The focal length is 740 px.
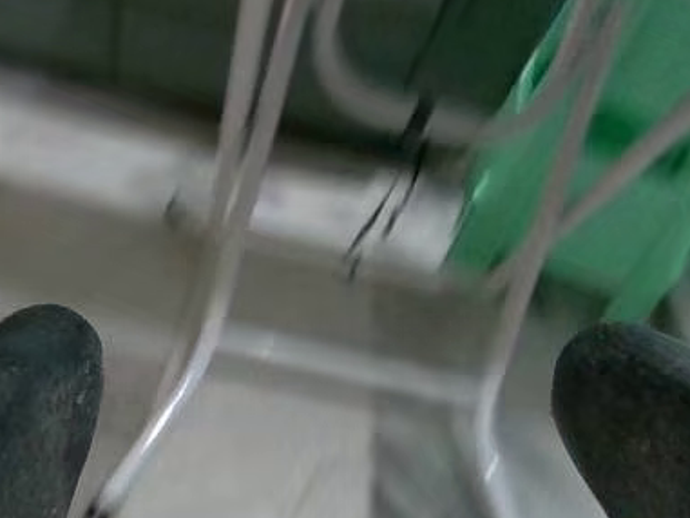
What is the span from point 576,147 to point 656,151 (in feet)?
0.346

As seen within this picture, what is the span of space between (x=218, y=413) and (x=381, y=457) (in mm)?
215

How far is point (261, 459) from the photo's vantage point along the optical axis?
0.886m

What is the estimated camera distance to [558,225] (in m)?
0.862

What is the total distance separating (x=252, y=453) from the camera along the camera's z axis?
0.889 meters

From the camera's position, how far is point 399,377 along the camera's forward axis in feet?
2.966

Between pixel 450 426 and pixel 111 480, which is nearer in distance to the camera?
pixel 111 480

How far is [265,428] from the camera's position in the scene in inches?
36.22

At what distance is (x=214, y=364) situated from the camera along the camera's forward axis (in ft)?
3.182

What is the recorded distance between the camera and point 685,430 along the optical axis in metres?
0.078

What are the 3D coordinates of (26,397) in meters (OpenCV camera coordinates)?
(-0.032, 0.014, 0.071)

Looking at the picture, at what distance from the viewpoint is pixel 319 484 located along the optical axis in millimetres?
885

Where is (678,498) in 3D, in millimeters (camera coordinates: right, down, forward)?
(34, 25, 77)

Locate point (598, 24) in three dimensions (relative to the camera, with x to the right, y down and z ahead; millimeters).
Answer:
(262, -244, 800)

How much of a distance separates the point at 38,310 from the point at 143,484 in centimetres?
79.5

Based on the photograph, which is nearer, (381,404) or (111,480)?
(111,480)

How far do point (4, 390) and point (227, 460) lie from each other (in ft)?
2.766

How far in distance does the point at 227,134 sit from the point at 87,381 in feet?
2.408

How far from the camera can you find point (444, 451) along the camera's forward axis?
0.973 metres
